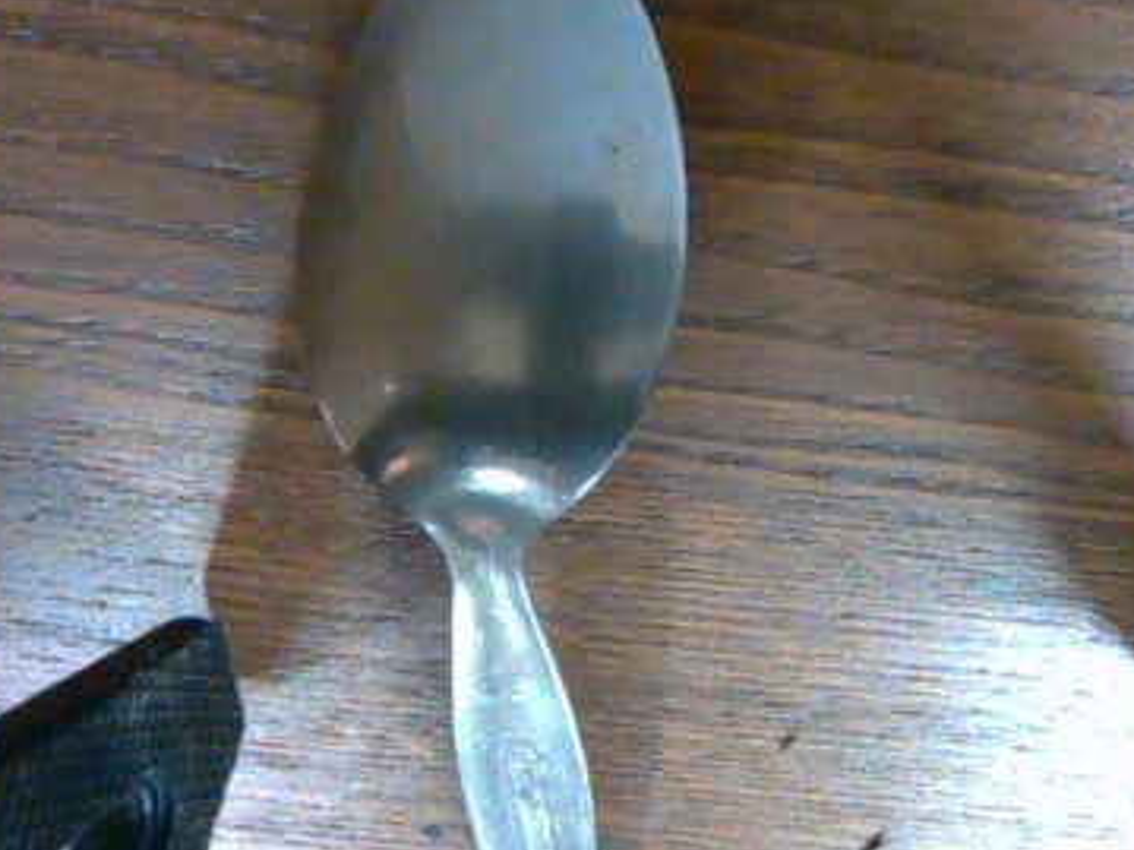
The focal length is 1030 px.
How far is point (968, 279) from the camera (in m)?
0.085
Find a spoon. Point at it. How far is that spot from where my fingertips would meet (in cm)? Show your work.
Where the fingertips would meet: pixel (707, 672), depth: about 9.5 cm
Spoon: pixel (494, 222), depth: about 7.4 cm
Ahead = object depth - fingertip depth = 7.4 - 9.5 = -2.1 cm
Right of the fingertips: about -1.5 cm
Down from the fingertips: about -4.0 cm
Distance = sqrt(ahead^2 + right^2 + down^2) = sqrt((-2.1)^2 + (-1.5)^2 + (-4.0)^2) = 4.8 cm
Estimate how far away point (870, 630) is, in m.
0.098
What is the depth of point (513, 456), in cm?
8.0
